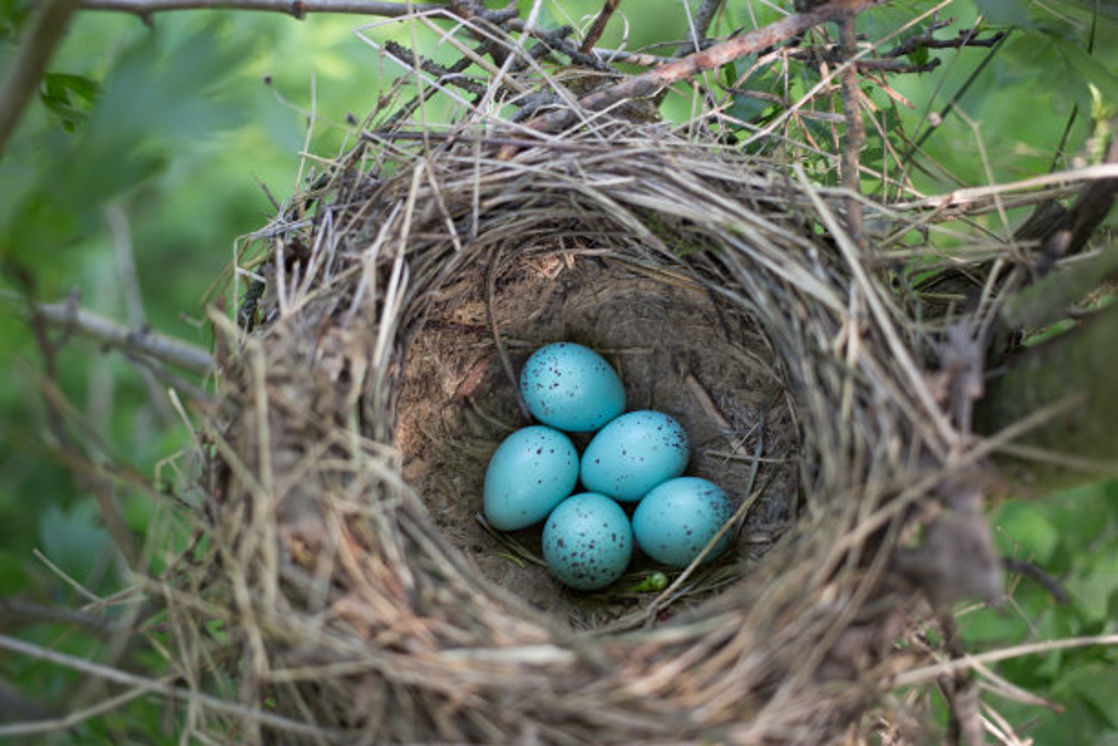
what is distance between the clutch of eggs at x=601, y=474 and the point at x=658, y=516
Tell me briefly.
I get 2.3 cm.
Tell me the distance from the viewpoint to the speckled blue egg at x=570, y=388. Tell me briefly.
The depth is 33.1 cm.
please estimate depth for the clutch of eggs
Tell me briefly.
Roughly 33.4 cm.
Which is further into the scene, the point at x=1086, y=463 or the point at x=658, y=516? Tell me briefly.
The farther one is the point at x=658, y=516.
